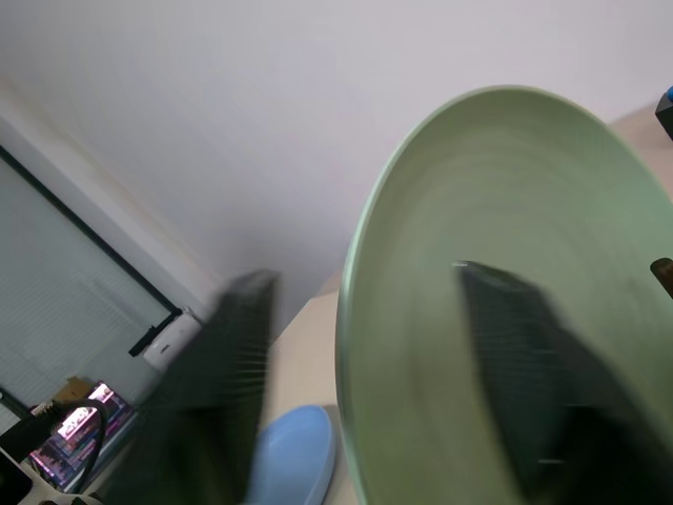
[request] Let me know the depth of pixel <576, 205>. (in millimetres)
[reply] 183 mm.
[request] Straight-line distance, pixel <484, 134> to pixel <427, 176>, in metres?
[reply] 0.037 m.
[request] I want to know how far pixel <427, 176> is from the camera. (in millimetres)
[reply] 137 mm.
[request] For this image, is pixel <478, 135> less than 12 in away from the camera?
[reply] Yes.
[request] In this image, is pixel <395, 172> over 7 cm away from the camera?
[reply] Yes.
